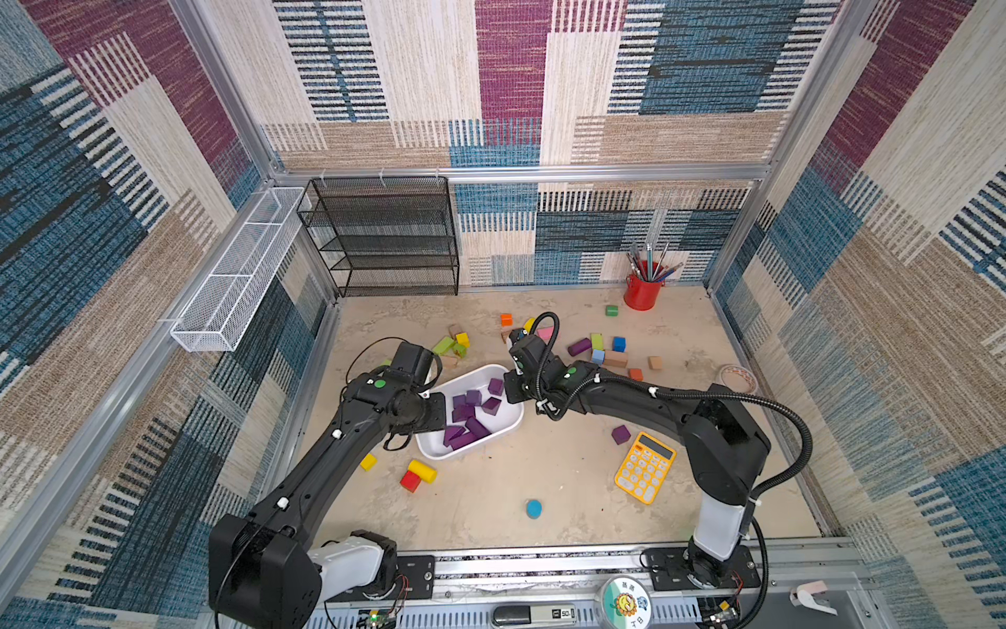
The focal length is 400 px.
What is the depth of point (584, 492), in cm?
85.5
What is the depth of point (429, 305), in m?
1.20
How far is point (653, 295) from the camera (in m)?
1.17
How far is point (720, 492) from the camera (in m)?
0.50
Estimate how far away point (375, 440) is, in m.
0.53
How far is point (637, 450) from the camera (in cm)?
88.8
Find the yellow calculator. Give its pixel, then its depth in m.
(643, 472), 0.862 m
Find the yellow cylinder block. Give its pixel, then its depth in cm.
(429, 475), 85.5 cm
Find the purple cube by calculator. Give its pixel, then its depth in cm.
(621, 436), 90.7 cm
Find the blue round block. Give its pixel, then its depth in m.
(534, 508), 0.813 m
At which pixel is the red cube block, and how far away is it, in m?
(411, 481), 0.859 m
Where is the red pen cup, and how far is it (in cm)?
(641, 295), 116.8 cm
